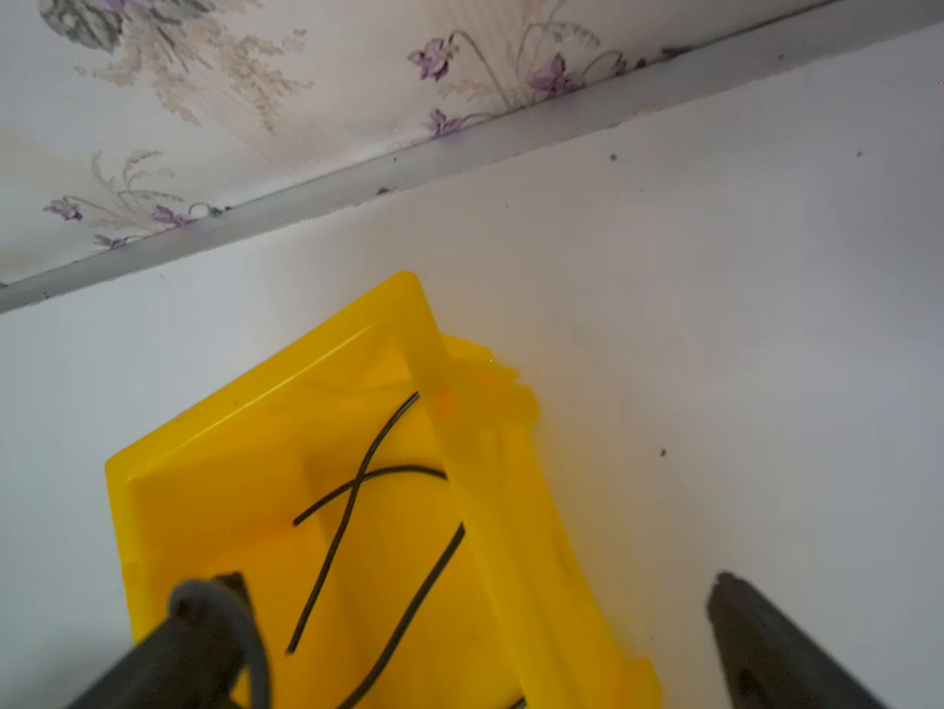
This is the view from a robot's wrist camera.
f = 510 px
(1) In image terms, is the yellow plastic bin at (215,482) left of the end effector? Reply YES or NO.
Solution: YES
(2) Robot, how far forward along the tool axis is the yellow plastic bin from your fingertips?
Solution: 2.8 inches
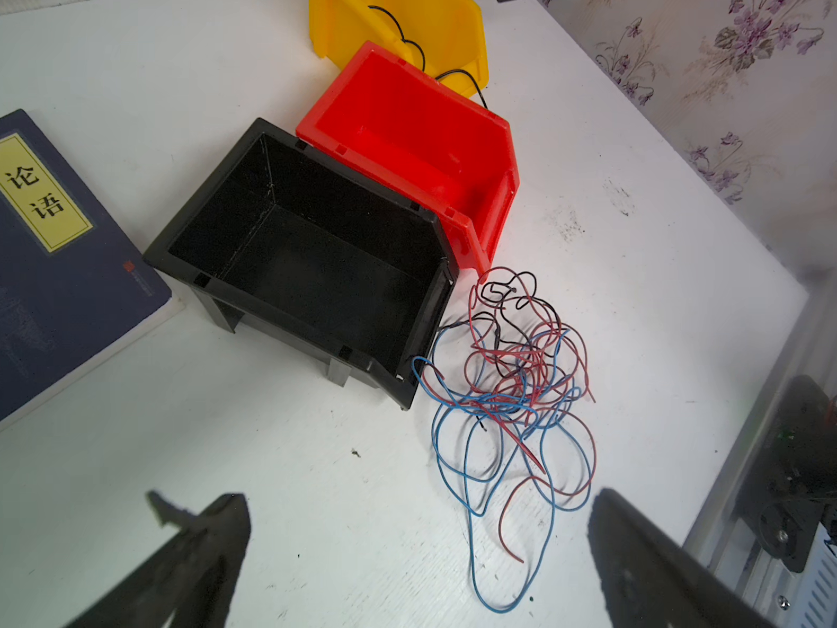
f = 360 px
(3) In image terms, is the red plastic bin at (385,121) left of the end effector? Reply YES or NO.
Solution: YES
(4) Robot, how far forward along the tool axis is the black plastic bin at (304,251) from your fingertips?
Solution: 8.9 inches
